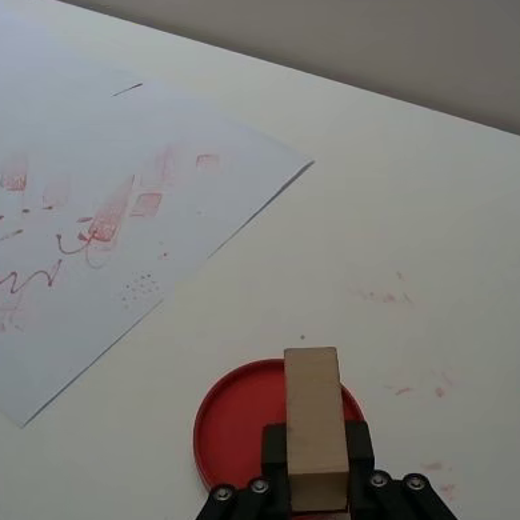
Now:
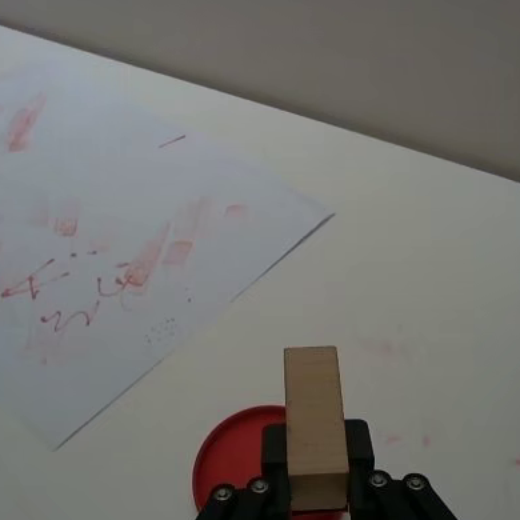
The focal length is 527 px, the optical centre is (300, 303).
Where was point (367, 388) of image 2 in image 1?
[371, 338]
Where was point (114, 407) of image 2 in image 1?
[89, 374]
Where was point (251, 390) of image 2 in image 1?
[245, 346]
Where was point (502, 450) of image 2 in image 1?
[518, 393]
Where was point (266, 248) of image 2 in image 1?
[244, 198]
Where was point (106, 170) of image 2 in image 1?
[55, 119]
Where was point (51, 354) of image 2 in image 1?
[8, 319]
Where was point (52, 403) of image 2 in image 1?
[15, 374]
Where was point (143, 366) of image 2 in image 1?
[119, 327]
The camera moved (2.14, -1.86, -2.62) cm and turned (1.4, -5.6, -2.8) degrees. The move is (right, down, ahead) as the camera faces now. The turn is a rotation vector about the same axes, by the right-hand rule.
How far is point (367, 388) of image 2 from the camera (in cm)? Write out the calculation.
Same point in image 1: (371, 338)
Lens distortion: small
Without the rotation = (371, 338) rotated by (-1.4, 5.6, 2.8) degrees = (422, 356)
Disparity in x = 422 - 367 = 55 px
Pixels from centre = 422 - 300 = 122 px
Depth = (focal length · move right - pixels from centre · move ahead) / disparity = (527 · 2.14 - 122 · (-2.62)) / 55 = (1127.78 - (-319.64)) / 55 = 1447.42 / 55 = 26.3 cm
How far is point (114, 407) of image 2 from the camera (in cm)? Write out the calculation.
Same point in image 1: (89, 374)
Lens distortion: small
Without the rotation = (89, 374) rotated by (-1.4, 5.6, 2.8) degrees = (143, 376)
Disparity in y = 376 - 407 = -31 px
Pixels from centre = 376 - 303 = 73 px
Depth = (focal length · move down - pixels from centre · move ahead) / disparity = (527 · (-1.86) - 73 · (-2.62)) / (-31) = (-980.22 - (-191.26)) / (-31) = -788.96 / (-31) = 25.5 cm
